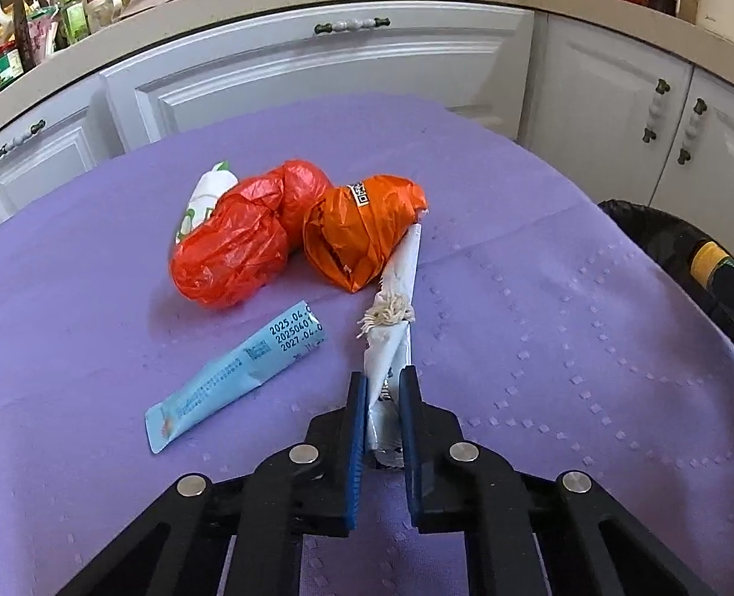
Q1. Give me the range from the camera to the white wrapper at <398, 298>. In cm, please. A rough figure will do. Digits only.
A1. 14

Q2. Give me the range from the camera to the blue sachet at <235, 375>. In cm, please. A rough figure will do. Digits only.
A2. 13

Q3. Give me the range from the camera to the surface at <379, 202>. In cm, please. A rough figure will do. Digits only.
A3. 15

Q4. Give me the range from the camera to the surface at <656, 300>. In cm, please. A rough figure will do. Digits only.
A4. 15

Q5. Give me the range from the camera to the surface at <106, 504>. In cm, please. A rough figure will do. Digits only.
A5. 10

